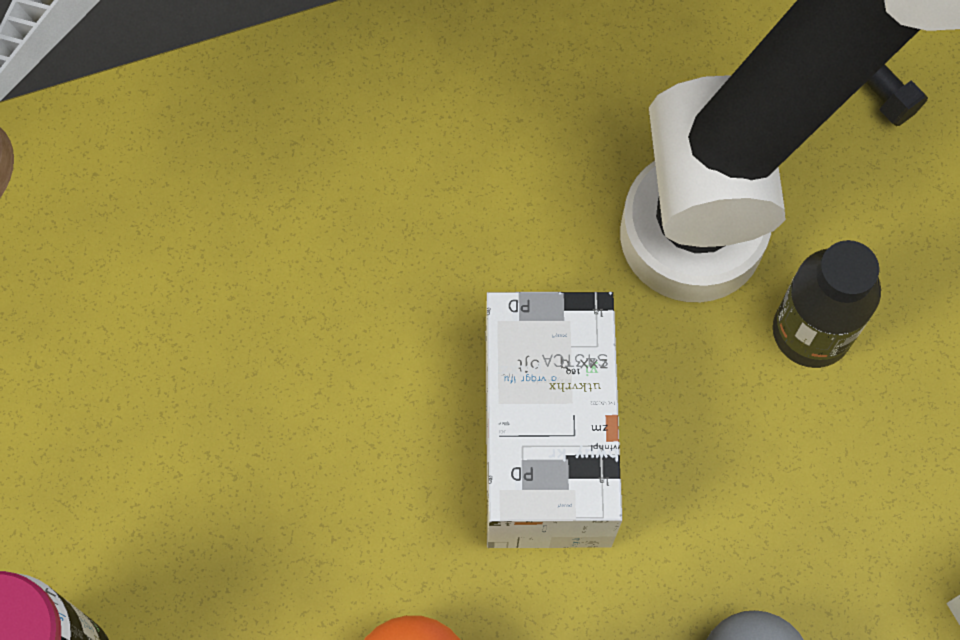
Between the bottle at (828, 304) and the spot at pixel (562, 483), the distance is 17 centimetres.
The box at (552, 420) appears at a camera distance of 85 centimetres.
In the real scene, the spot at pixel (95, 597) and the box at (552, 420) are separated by 27 centimetres, point to point.
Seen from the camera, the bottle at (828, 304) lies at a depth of 86 centimetres.
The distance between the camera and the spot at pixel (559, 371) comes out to 86 centimetres.
